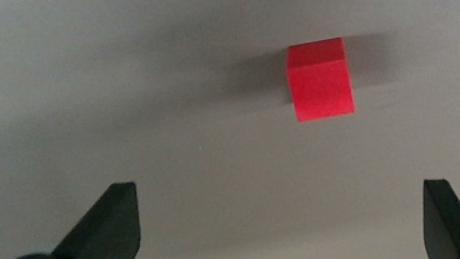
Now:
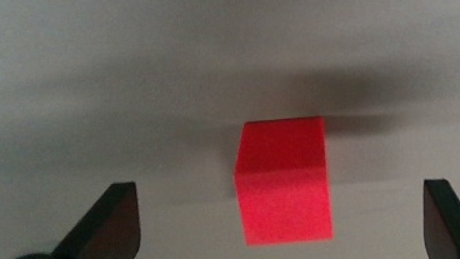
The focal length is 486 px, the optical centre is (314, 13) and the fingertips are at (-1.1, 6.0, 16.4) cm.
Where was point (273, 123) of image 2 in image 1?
[307, 45]
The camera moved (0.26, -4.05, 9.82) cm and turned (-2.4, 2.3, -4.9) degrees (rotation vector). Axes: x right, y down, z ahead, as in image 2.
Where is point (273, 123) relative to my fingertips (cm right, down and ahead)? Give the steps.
In image 1: (307, 45)
Lens distortion: small
With the camera's turn undone = (307, 45) rotated by (2.4, -2.3, 4.9) degrees = (286, 23)
Parallax in y = 23 - 123 = -100 px
Pixels from centre = 23 - 13 = 10 px
Depth = (focal length × move down - pixels from centre × move ahead) / parallax = (486 × (-4.05) - 10 × 9.82) / (-100) = (-1968.3 - 98.2) / (-100) = -2066.5 / (-100) = 20.7 cm
Right of the camera = (x - centre x) × depth / focal length = (273 - 314) × 20.7 / 486 = -1.7 cm
Down from the camera = (y - centre y) × depth / focal length = (123 - 13) × 20.7 / 486 = 4.7 cm
From the fingertips = (right, down, depth) - fingertips = (-1.7, 4.7, 20.7) - (-1.1, 6.0, 16.4) = (-0.6, -1.3, 4.3) cm
Would the fingertips close on that exact spot? no
